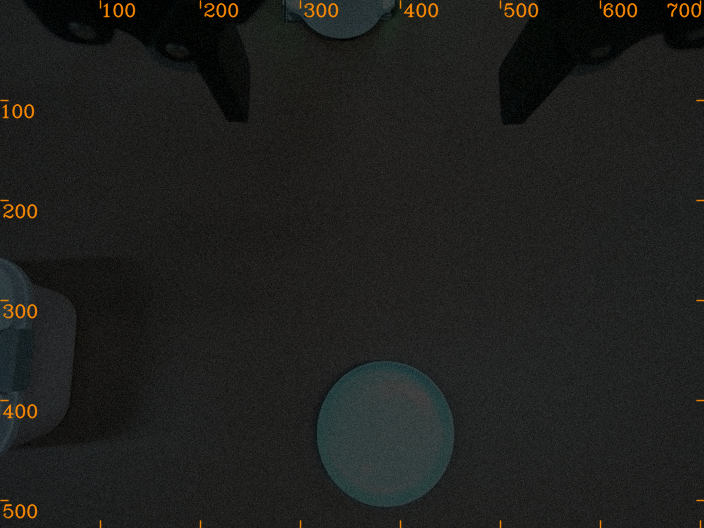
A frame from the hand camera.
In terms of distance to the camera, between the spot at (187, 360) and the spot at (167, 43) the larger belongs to the spot at (187, 360).
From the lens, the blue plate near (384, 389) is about 0.59 metres away.
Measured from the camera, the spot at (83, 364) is 0.59 metres away.
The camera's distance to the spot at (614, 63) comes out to 0.73 metres.
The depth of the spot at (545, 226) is 0.66 metres.
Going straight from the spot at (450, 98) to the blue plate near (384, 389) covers 0.48 metres.
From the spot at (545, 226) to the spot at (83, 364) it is 0.71 metres.
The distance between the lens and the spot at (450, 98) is 0.71 metres.
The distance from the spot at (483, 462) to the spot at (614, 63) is 0.69 metres.
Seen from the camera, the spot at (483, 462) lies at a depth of 0.58 metres.
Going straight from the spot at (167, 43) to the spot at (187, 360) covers 0.57 metres.
